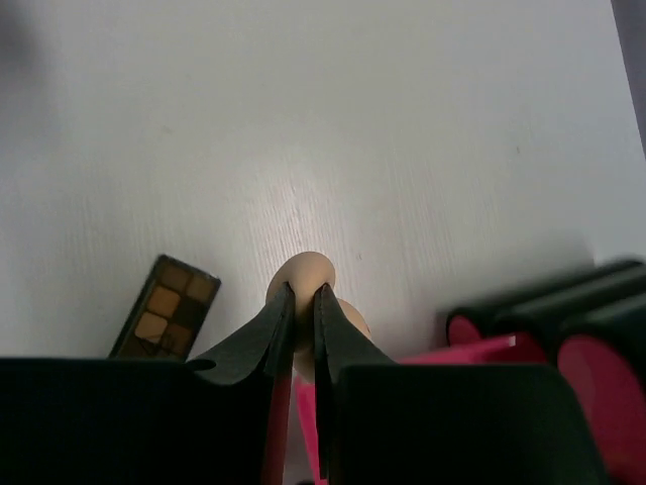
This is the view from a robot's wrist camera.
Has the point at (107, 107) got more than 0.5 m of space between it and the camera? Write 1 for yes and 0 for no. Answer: 0
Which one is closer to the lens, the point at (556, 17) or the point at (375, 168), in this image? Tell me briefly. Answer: Going with the point at (375, 168).
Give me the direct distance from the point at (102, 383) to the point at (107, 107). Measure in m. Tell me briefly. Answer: It comes to 0.331 m.
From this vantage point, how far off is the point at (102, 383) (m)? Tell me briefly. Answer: Its depth is about 0.033 m.
